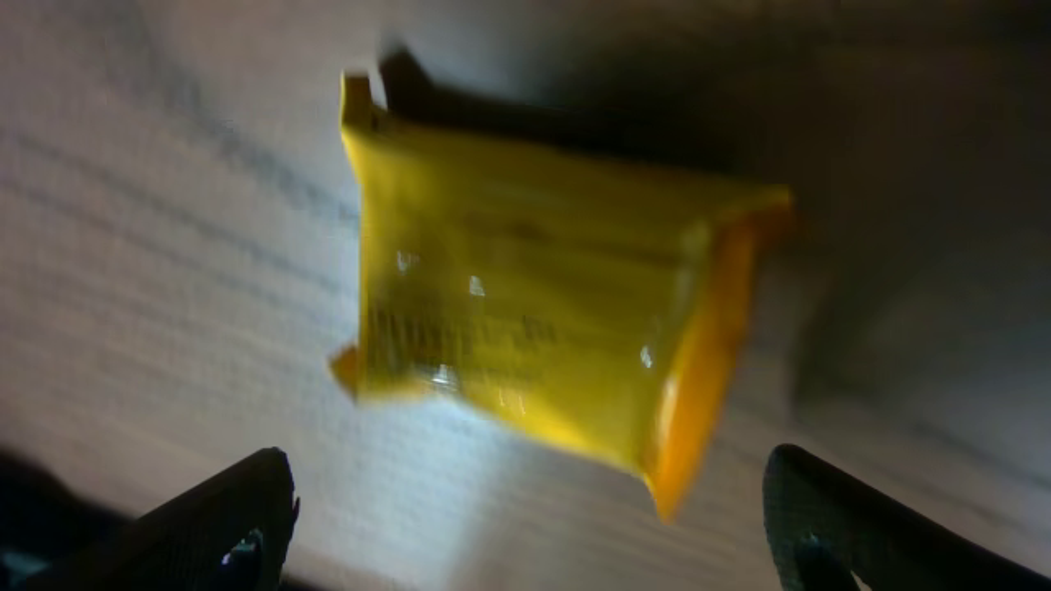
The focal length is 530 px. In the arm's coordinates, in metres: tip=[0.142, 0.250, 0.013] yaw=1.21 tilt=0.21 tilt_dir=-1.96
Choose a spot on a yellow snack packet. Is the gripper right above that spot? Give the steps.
Yellow snack packet: pixel (555, 261)
Going straight down, the gripper lands at: (546, 399)
Offset right in the picture ≈ 0.006 m
Offset up in the picture ≈ 0.044 m
Picture right, in the arm's axes = (cos(yaw), sin(yaw)) = (cos(1.21), sin(1.21)) = (0.353, 0.936)
Picture up, in the arm's axes = (-sin(yaw), cos(yaw)) = (-0.936, 0.353)
Move = offset right · picture right + offset up · picture up = 0.006 · (0.353, 0.936) + 0.044 · (-0.936, 0.353) = (-0.039, 0.021) m
New position = tip + move = (0.142, 0.250) + (-0.039, 0.021) = (0.103, 0.271) m
Length of the move = √((-0.039)² + 0.021²) = 0.044 m
Lined up (within 0.02 m)? 0.044 ≥ 0.02, so no
